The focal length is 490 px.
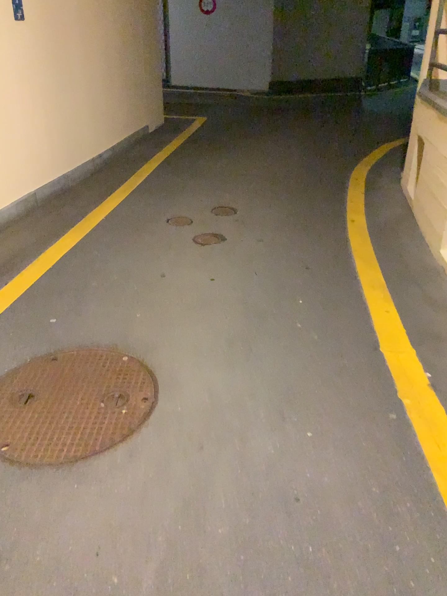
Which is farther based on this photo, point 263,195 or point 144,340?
point 263,195

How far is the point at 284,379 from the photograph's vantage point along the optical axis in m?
2.27

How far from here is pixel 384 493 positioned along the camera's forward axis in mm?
1702

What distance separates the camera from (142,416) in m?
2.06

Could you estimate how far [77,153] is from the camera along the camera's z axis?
16.3 feet

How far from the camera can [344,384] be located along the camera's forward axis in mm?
2230

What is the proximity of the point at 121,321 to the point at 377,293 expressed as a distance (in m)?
1.40

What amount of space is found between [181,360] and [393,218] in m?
2.54

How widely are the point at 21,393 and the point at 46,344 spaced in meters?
0.38

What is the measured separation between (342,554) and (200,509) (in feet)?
1.53

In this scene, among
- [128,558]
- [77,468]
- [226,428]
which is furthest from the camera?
[226,428]

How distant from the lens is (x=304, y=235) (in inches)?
150

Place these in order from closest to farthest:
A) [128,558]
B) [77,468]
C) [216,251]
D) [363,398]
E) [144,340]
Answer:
[128,558] → [77,468] → [363,398] → [144,340] → [216,251]

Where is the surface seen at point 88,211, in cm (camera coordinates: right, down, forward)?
(-116, -69, 427)

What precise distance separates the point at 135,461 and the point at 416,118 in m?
3.70

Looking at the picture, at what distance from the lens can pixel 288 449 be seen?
74.2 inches

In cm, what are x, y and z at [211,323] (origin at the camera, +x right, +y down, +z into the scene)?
(-6, 18, 270)

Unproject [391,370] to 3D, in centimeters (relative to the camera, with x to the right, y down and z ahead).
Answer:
(79, 37, 231)

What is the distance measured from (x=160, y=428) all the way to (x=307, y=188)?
3.38 m

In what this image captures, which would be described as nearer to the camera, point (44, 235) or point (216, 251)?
point (216, 251)

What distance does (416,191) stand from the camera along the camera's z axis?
13.4 feet

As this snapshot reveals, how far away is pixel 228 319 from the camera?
2.74m

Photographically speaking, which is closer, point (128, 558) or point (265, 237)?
point (128, 558)
